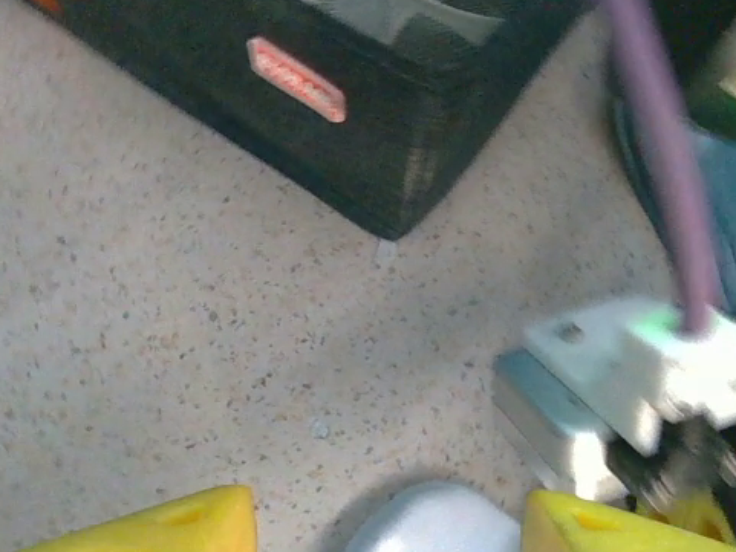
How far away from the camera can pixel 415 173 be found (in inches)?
9.54

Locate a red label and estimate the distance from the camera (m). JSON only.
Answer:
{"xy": [296, 78], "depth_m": 0.239}

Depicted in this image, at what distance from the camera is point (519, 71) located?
26.3 cm

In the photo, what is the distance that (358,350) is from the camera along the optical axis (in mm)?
268

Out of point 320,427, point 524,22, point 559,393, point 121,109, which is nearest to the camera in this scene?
point 559,393

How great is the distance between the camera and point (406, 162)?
0.237 m

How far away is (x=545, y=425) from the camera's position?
137mm

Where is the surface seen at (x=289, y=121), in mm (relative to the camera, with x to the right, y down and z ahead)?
(-34, -67, 264)

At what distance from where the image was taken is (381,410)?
25.6 centimetres

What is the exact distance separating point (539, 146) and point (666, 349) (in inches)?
8.96

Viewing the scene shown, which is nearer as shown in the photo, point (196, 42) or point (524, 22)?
point (524, 22)

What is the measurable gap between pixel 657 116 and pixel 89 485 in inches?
9.39

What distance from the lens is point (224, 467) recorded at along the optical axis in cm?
24.3

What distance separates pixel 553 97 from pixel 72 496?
0.312m

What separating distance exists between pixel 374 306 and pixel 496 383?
0.126 m

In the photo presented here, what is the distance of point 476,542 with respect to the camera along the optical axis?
229mm

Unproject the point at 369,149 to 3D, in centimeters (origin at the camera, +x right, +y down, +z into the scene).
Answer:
(0.1, -5.1, 24.3)

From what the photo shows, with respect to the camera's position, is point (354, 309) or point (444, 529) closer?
point (444, 529)
